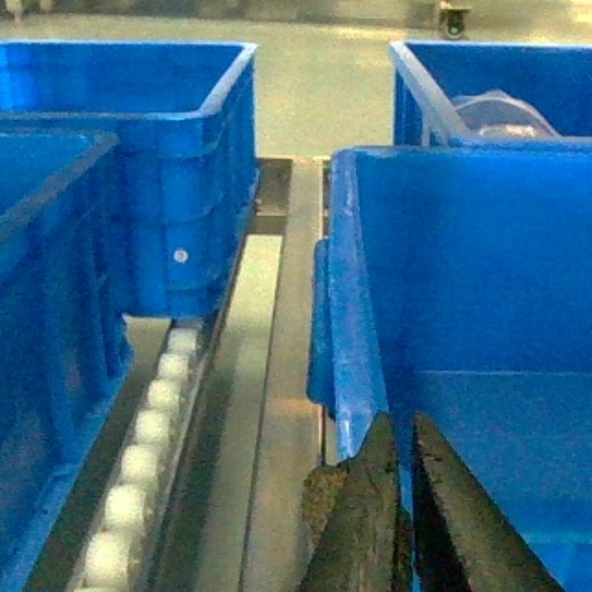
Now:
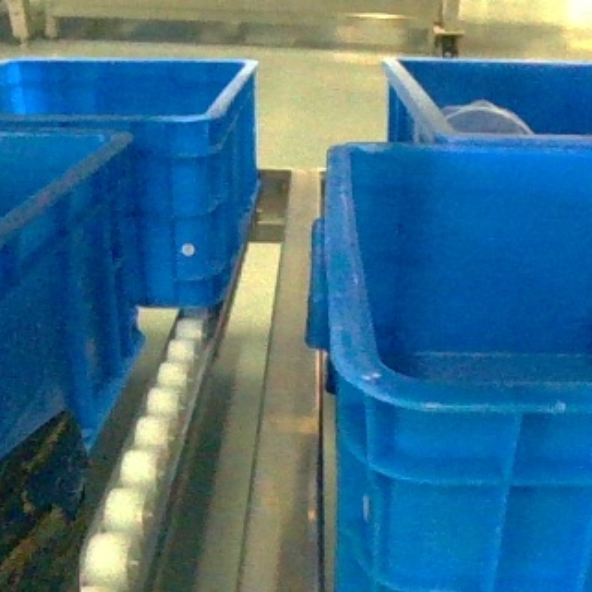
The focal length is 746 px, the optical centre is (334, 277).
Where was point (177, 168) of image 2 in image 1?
[169, 170]
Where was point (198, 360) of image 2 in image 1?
[192, 375]
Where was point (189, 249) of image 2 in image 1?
[181, 256]
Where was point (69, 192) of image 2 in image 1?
[41, 212]
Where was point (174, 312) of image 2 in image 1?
[166, 322]
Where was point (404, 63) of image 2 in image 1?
[412, 47]
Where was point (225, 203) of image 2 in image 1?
[221, 202]
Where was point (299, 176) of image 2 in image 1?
[301, 165]
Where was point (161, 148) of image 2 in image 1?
[151, 148]
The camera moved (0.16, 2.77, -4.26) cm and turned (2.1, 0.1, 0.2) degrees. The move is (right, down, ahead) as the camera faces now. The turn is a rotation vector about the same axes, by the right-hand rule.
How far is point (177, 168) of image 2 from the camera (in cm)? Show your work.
Match in image 1: (169, 170)
Lens distortion: small
Corrected for the turn = (169, 170) rotated by (-2.1, -0.1, -0.2) degrees = (168, 198)
Shift in y = 198 − 168 = 30 px
Pixels from centre = 198 − 277 = -79 px
Depth = (focal length × move down − pixels from centre × move ahead) ÷ shift = (746 × 2.77 − (-79) × (-4.26)) ÷ 30 = (2066.42 − 336.54) ÷ 30 = 1729.88 ÷ 30 = 57.7 cm
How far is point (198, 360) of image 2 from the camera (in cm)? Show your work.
Match in image 1: (192, 375)
Lens distortion: small
Corrected for the turn = (192, 375) rotated by (-2.1, -0.1, -0.2) degrees = (190, 404)
Shift in y = 404 − 360 = 44 px
Pixels from centre = 404 − 277 = 127 px
Depth = (focal length × move down − pixels from centre × move ahead) ÷ shift = (746 × 2.77 − 127 × (-4.26)) ÷ 44 = (2066.42 − (-541.02)) ÷ 44 = 2607.44 ÷ 44 = 59.3 cm
